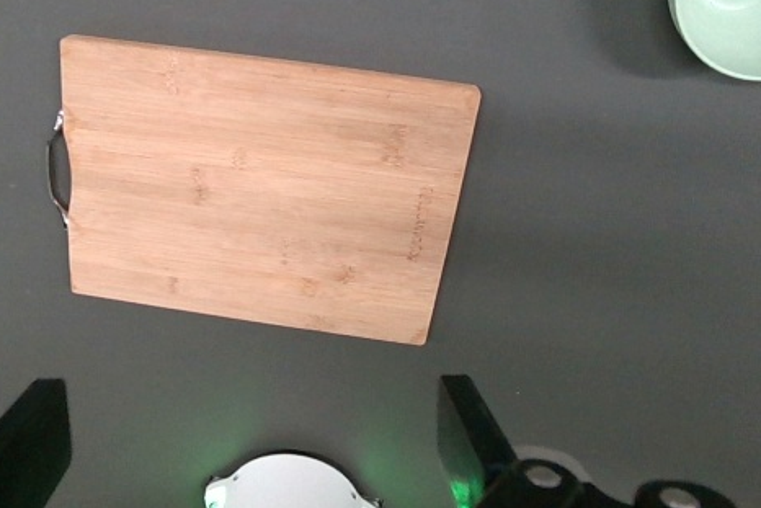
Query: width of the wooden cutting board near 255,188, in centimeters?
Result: 32.5
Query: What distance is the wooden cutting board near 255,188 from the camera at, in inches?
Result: 20.8
